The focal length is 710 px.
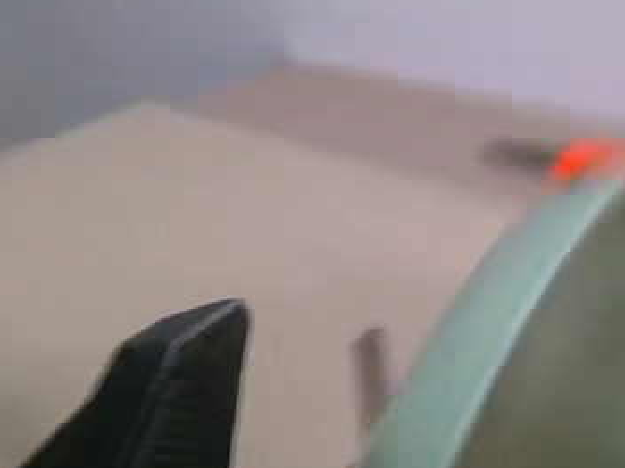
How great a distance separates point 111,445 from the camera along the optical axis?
0.213 feet

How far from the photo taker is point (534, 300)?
0.331ft

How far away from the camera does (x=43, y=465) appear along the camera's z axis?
6.4 centimetres

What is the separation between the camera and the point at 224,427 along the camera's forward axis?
0.087m

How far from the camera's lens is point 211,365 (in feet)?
0.277

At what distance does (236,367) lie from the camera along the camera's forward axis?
0.308ft

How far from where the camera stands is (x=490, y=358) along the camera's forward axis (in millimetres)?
95

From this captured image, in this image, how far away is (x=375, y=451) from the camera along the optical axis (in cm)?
9.5

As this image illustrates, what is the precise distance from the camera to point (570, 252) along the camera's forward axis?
10.8 centimetres
